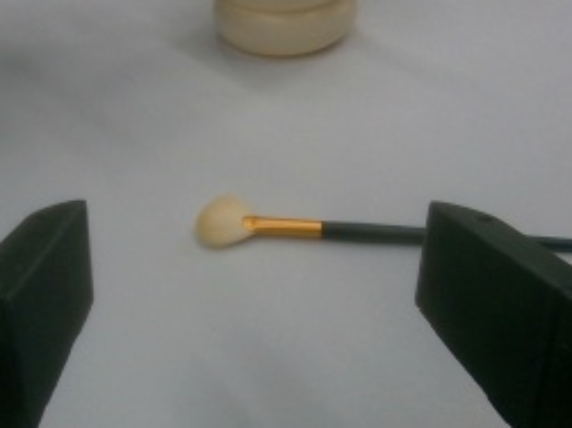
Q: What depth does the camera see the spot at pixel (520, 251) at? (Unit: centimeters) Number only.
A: 8.4
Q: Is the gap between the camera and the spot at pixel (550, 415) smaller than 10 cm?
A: Yes
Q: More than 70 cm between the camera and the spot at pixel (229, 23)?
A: No
